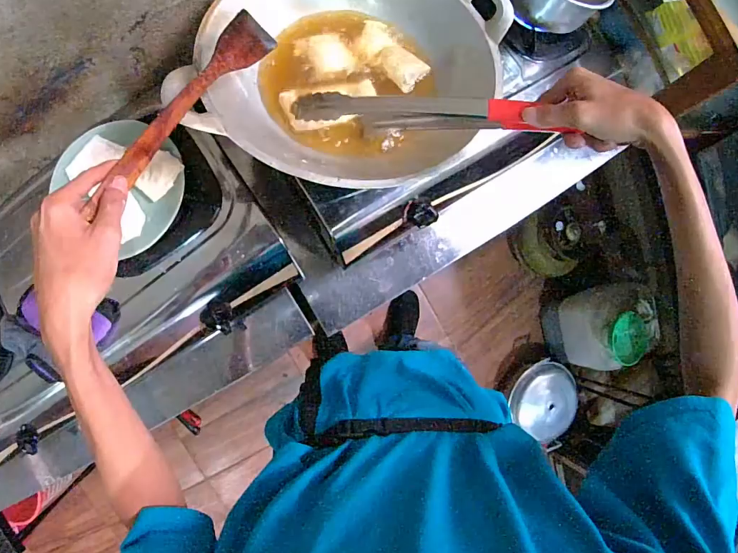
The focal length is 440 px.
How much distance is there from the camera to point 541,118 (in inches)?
13.55

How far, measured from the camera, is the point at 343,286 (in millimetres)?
717

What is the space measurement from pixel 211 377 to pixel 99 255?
0.442 metres

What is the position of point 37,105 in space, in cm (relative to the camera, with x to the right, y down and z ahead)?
(-44.9, -25.6, 45.2)

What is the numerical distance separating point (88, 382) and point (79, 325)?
46 millimetres

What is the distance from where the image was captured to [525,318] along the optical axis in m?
1.509

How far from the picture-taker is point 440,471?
1.113 ft

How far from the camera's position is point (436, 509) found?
27.7 cm

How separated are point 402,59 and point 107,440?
586 mm

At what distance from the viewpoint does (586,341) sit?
129.0 centimetres

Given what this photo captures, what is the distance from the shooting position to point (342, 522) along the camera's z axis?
0.928 ft

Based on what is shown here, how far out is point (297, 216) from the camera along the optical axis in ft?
2.174

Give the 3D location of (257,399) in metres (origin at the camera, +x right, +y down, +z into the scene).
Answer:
(-0.361, 0.410, 1.380)

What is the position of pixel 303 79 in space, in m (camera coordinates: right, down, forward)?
(-0.080, -0.275, 0.562)

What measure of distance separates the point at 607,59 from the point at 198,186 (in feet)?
2.685

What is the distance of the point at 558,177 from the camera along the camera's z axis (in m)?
0.790
